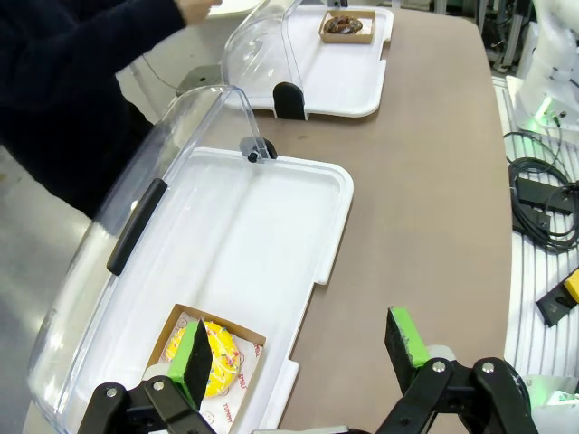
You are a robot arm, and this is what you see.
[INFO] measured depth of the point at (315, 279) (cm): 39
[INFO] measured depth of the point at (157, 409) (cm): 8
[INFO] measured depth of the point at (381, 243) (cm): 43
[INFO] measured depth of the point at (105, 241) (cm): 27
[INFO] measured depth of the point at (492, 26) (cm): 161
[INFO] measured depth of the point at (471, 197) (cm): 44
